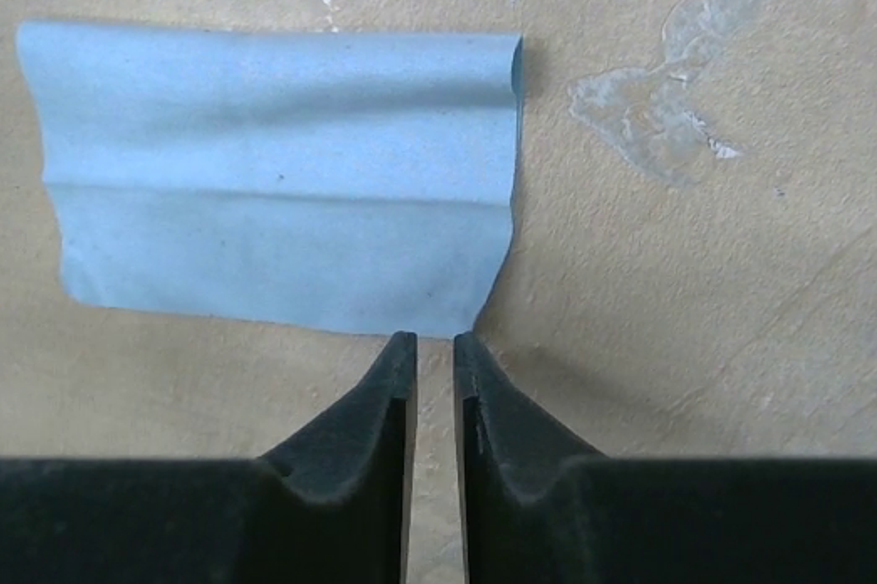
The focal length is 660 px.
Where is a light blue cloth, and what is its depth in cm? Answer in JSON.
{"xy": [316, 182], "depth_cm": 16.8}
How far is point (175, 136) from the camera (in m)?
0.18
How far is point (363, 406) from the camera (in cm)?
9.9
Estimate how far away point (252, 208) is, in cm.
17.6
